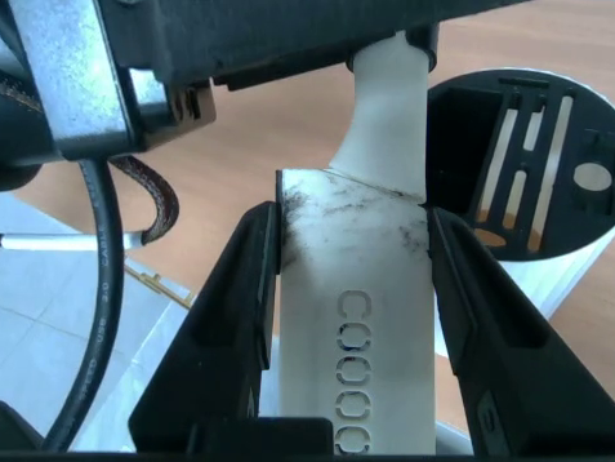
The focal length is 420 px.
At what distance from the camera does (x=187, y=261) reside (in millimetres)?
523

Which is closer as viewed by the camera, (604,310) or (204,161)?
(604,310)

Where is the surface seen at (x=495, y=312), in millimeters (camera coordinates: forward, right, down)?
(89, 41, 18)

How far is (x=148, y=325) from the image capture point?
132.6 centimetres

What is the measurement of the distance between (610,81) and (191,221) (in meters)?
0.556

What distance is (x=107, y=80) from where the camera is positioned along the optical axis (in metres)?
0.092

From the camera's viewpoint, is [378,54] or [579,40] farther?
[579,40]

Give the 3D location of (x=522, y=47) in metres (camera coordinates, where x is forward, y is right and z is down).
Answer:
(0.577, 0.302, -0.258)

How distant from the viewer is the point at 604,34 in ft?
1.791

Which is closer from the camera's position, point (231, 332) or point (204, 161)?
point (231, 332)

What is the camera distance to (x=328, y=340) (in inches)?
4.52

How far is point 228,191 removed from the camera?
0.567m

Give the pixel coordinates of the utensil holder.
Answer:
(562,276)

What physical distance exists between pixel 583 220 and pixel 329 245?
174 mm

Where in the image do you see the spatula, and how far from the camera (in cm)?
(355, 321), 11.5 cm

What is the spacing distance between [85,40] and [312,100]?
55.8 centimetres

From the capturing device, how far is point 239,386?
7.2 cm

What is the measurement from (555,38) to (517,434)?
0.664 meters

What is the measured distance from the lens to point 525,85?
0.272 m
